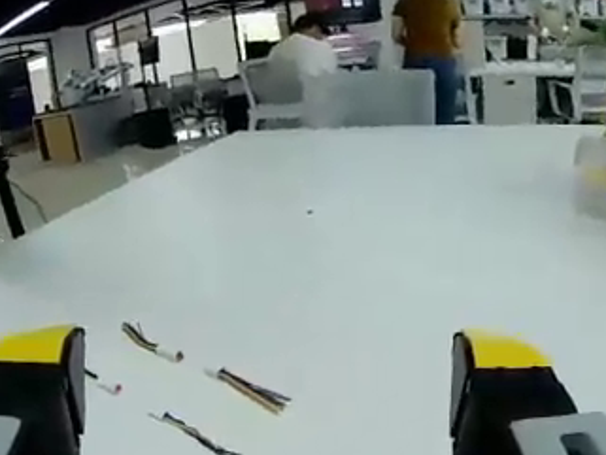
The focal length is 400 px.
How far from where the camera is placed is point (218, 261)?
0.506 m

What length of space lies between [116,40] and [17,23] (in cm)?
162.8

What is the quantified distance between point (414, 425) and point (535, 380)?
202 millimetres

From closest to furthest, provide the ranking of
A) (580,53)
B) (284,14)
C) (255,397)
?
(255,397)
(580,53)
(284,14)

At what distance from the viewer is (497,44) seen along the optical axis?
4256 mm

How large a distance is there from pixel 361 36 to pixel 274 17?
83.82 inches

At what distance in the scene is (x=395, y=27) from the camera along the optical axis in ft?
7.640

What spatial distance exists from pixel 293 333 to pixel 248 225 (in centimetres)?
26.4

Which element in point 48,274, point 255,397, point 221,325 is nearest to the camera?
point 255,397

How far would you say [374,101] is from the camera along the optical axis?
1178mm

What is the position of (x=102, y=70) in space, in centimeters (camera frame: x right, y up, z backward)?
(-275.8, 210.7, -469.3)

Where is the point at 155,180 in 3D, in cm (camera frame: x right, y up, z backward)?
(-34.2, 10.5, -88.0)

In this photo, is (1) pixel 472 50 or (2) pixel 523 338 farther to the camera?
(1) pixel 472 50

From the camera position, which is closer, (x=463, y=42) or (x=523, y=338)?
(x=523, y=338)

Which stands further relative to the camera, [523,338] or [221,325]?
[221,325]

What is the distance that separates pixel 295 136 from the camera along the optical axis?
1134 millimetres

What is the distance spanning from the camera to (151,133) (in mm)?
4559

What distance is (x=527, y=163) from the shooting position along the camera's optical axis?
2.270ft

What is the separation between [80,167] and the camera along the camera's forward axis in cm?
403.8

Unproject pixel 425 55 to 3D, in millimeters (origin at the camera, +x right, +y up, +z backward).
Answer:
(798, 1045, -2259)

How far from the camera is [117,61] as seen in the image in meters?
4.857

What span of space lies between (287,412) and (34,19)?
6452 millimetres

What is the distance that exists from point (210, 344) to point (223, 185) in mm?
480
